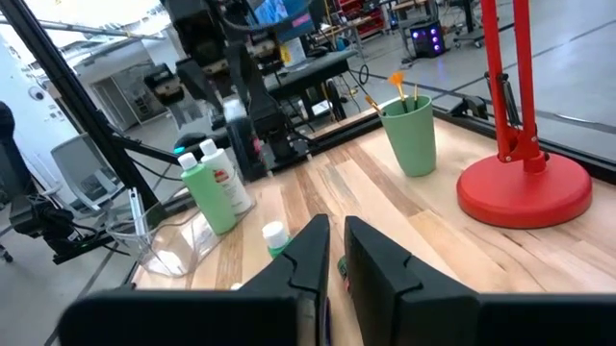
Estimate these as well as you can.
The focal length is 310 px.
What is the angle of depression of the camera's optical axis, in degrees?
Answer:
25 degrees
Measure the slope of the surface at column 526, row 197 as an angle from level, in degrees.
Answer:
4 degrees
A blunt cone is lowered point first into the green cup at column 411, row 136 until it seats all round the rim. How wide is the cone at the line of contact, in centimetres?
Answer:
7.3 cm
